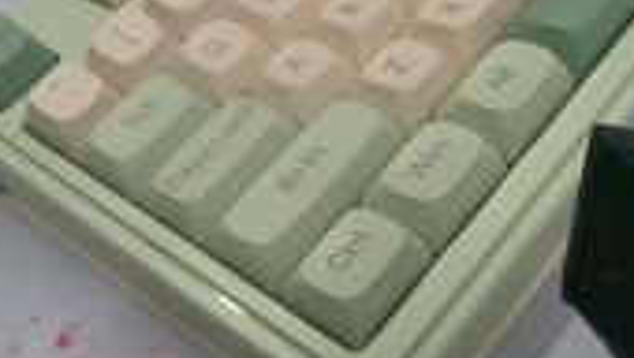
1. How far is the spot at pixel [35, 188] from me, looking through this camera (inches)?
6.7 in
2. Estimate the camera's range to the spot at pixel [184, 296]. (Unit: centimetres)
15.0 cm
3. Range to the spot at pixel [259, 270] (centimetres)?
14.5 cm
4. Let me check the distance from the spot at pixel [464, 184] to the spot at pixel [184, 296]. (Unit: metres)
0.055 m
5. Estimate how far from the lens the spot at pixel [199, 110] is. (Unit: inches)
6.6 in
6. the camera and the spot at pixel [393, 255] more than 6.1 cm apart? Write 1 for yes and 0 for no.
1
